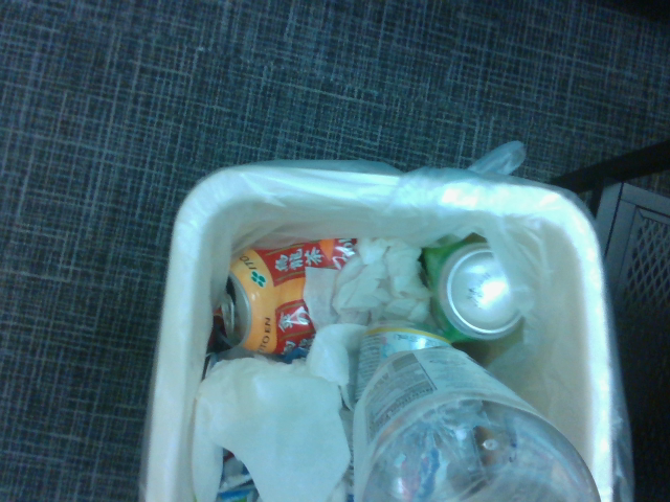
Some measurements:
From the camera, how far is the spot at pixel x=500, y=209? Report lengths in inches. 12.4 inches.
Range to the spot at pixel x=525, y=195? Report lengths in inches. 12.4 inches.
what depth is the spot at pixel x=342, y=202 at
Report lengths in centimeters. 30.6 centimeters.
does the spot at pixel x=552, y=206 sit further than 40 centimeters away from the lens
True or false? False.
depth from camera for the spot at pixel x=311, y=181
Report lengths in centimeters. 30.4 centimeters.
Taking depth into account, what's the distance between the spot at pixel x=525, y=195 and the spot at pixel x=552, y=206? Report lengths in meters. 0.015 meters.
